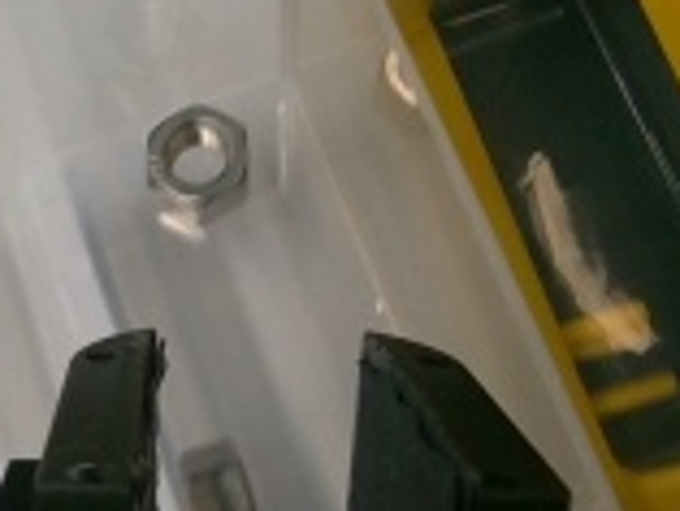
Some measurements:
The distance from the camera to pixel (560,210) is 8.6 inches.
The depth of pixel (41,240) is 8.9 inches.
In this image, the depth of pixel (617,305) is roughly 8.4 inches.
